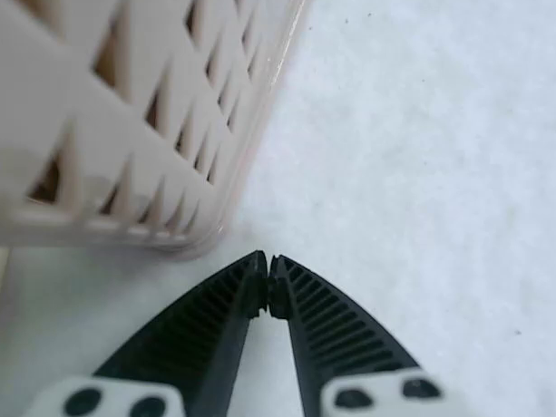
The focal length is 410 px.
Question: Please compare the spot at pixel (317, 285) and the basket at (121, 125) and say which is nearer to the camera.
Answer: The basket at (121, 125)

Question: Which has the lower depth value, the spot at pixel (317, 317) or the spot at pixel (368, 28)?
Answer: The spot at pixel (317, 317)

Question: camera to the spot at pixel (312, 205) distance pls
Answer: 13.7 cm

Question: Checking: how far is the spot at pixel (470, 203) from my camera right now?
Answer: 13.8 cm

Question: What is the distance between the camera and the spot at pixel (502, 378)?
Answer: 13.3 cm

Question: Give me the depth of the spot at pixel (330, 228).
Answer: 13.7 cm

